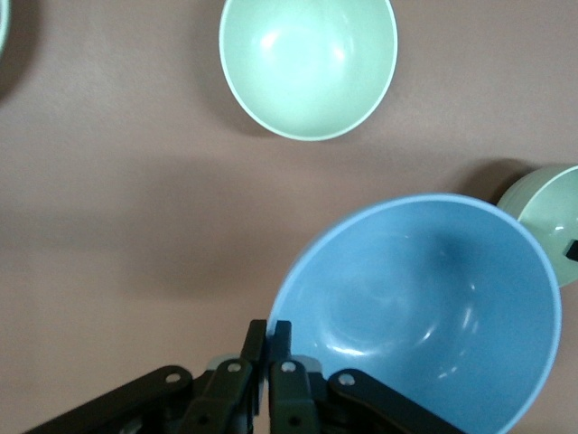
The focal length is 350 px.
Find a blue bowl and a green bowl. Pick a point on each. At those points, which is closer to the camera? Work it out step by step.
Blue bowl: pixel (428, 293), depth ≈ 18.9 cm
Green bowl: pixel (308, 63), depth ≈ 30.8 cm
Comparison: 18.9 < 30.8
Closer: blue bowl
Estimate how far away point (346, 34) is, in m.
0.297
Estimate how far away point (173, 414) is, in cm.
10.8
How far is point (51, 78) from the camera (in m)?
0.284
